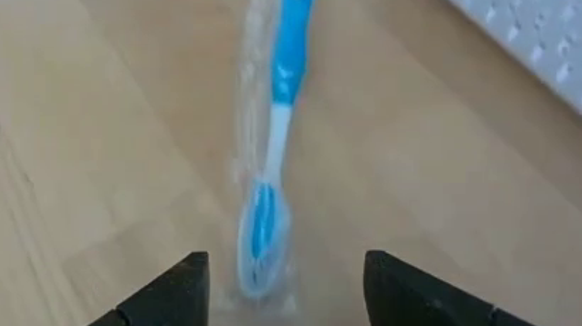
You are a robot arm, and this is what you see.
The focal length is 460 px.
Please report the left/right offset of the blue-and-white toothbrush near column 264, row 216 from the gripper. Answer: left by 0.004 metres
Along the tool's pointing axis, how far past the tip is the blue-and-white toothbrush near column 264, row 216? Answer: about 0.025 metres
